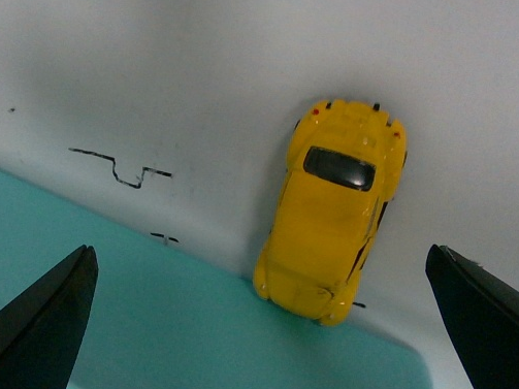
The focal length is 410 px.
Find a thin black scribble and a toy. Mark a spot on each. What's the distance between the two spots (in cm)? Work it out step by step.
Thin black scribble: at (115, 173), depth ≈ 24.0 cm
Toy: at (335, 207), depth ≈ 15.3 cm
Offset across the image ≈ 10.4 cm
Depth offset = 24.0 - 15.3 = 8.7 cm
Distance = √(offset across the image² + depth offset²) = √(10.4² + 8.7²) = 13.6 cm
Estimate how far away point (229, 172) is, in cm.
21.0
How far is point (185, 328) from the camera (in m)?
0.179
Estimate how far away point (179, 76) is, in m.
0.205
